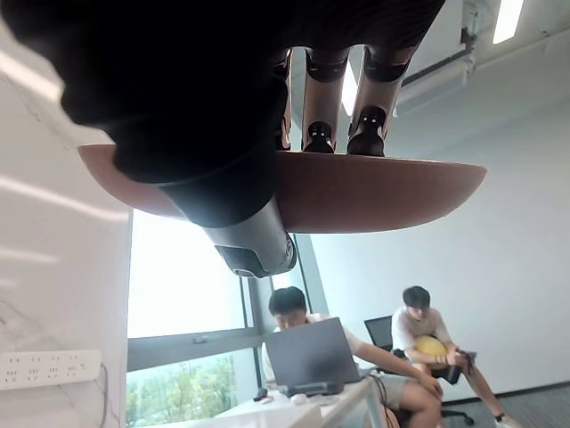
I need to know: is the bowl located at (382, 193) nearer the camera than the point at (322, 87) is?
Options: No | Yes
Yes

